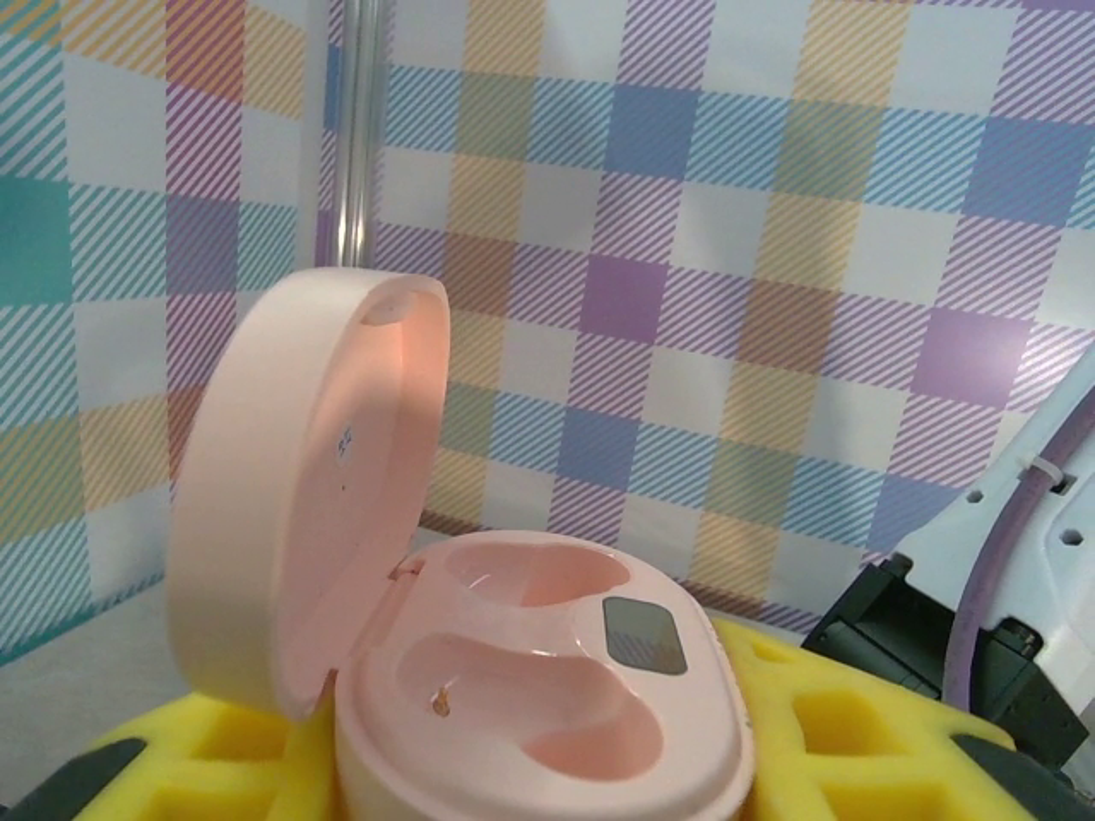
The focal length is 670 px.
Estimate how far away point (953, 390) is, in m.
0.669
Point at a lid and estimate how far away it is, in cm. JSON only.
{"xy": [271, 585], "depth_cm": 5.2}
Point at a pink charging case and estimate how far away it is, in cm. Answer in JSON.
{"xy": [519, 676], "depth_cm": 6.9}
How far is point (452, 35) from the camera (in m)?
0.741
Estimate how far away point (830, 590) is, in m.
0.743
